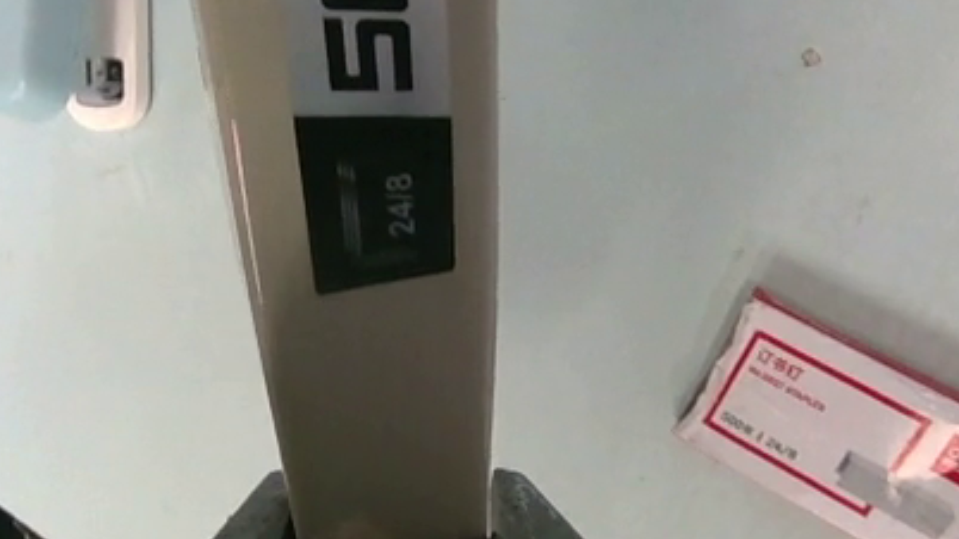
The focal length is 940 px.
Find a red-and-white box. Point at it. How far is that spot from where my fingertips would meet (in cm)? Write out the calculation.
Where the fingertips would meet: pixel (404, 488), depth ≈ 14.9 cm
Red-and-white box: pixel (843, 430), depth ≈ 21.1 cm
Ahead = object depth - fingertip depth = 21.1 - 14.9 = 6.2 cm
Right of the fingertips ≈ 9.9 cm
Down from the fingertips ≈ -0.6 cm
Distance = √(ahead² + right² + down²) = √(6.2² + 9.9² + (-0.6)²) = 11.7 cm
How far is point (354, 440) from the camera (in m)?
0.109
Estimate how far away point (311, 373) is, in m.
0.104
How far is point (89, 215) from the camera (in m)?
0.314
